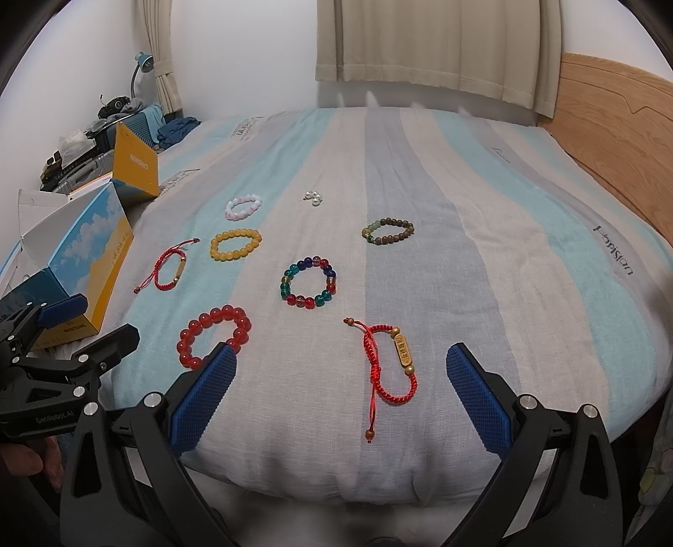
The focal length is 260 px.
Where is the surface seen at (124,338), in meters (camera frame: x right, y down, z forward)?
(-0.133, 0.039, 0.112)

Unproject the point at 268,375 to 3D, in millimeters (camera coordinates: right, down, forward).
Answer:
(-62, 83, 197)

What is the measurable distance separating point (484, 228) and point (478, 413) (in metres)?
0.330

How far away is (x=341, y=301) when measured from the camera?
252mm

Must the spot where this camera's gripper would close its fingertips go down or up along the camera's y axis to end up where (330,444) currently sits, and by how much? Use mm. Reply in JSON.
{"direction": "down", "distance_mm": 86}

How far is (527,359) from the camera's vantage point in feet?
0.624

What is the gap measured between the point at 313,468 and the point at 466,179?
0.565 meters

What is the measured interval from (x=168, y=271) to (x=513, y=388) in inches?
16.06

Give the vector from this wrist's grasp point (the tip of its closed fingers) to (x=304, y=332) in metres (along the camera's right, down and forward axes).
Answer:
(-0.036, 0.015, 0.098)

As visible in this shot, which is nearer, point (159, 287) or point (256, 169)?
point (159, 287)

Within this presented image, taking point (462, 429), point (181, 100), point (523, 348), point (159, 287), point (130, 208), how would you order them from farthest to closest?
1. point (181, 100)
2. point (130, 208)
3. point (159, 287)
4. point (523, 348)
5. point (462, 429)

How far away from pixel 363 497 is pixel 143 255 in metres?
0.417

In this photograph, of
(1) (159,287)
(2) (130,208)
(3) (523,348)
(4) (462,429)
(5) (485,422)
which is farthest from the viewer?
(2) (130,208)

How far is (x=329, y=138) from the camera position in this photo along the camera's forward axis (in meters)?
0.736

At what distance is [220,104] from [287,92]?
0.379 metres

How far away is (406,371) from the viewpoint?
19.4cm

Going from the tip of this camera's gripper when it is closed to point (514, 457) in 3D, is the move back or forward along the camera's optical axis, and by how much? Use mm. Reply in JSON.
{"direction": "back", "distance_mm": 88}

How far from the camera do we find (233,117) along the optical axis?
3.442ft

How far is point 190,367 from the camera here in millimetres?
194

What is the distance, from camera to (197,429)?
2.55 inches

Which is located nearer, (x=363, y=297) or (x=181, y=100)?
(x=363, y=297)

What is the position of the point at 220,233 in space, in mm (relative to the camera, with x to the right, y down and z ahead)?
(-177, -59, 340)

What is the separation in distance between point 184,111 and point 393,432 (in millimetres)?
1664

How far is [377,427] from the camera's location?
0.546ft

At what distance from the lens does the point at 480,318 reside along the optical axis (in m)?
0.230

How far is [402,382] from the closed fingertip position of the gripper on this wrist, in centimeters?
9.0

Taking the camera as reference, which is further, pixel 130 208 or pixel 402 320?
pixel 130 208
